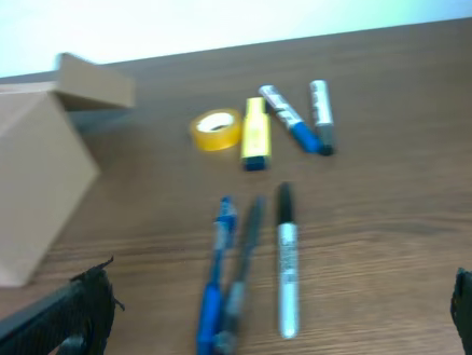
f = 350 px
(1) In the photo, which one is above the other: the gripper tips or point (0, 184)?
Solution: Point (0, 184)
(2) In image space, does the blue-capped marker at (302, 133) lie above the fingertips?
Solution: Yes
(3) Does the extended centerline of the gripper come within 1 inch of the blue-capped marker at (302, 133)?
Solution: No
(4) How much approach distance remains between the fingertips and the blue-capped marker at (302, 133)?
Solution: 10.9 inches
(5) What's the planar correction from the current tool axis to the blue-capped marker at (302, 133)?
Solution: Right by 0.6 inches and down by 2.3 inches
